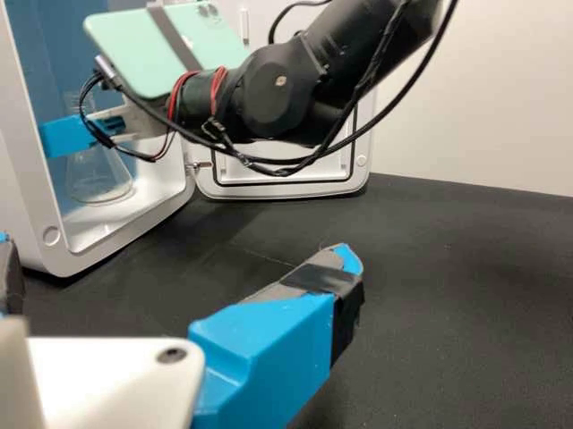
Q1. Could you estimate how far the surface at x=400, y=222 is from the camera in centimetres? No need to be exact. Number only.
A1. 55

Q2. Could you estimate how far the surface at x=552, y=91 is from the camera in centimetres? No need to be exact. Number only.
A2. 60

Q3. Could you estimate how far the surface at x=106, y=268 is from the camera in centimetres? No need to be exact. Number only.
A3. 45

Q4. Could you estimate how far the surface at x=239, y=272 is from the camera in centimetres? No need to be exact. Number only.
A4. 44

Q5. Could you estimate how far the surface at x=422, y=138 is from the camera in centimetres? No need to be exact. Number only.
A5. 69

Q6. Could you estimate how far the surface at x=529, y=164 is from the camera in centimetres? No need to be exact. Number only.
A6. 64

